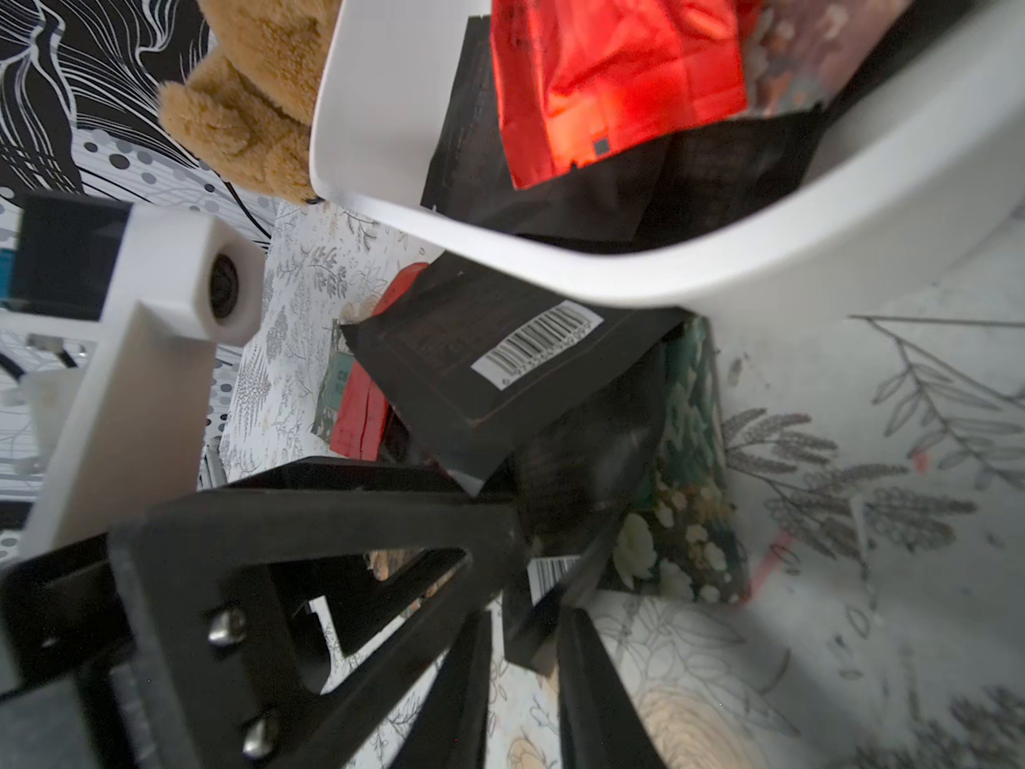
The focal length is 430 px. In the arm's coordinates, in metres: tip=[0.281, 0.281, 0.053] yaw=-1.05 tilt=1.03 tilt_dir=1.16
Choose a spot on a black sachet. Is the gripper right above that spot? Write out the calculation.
Black sachet: at (539, 622)
Where the gripper would land: (624, 611)
Error right in the picture ~ -0.016 m
Error up in the picture ~ -0.002 m
Picture right, in the arm's axes = (cos(yaw), sin(yaw)) = (cos(-1.05), sin(-1.05)) = (0.498, -0.867)
Picture up, in the arm's axes = (-sin(yaw), cos(yaw)) = (0.867, 0.498)
Move = error right * picture right + error up * picture up = -0.016 * (0.498, -0.867) + (-0.002) * (0.867, 0.498) = (-0.010, 0.013) m
New position = tip + move = (0.281, 0.281) + (-0.010, 0.013) = (0.271, 0.294) m
Distance to move = sqrt((-0.010)**2 + 0.013**2) = 0.016 m
Lined up (within 0.02 m)? 0.016 < 0.02, so yes
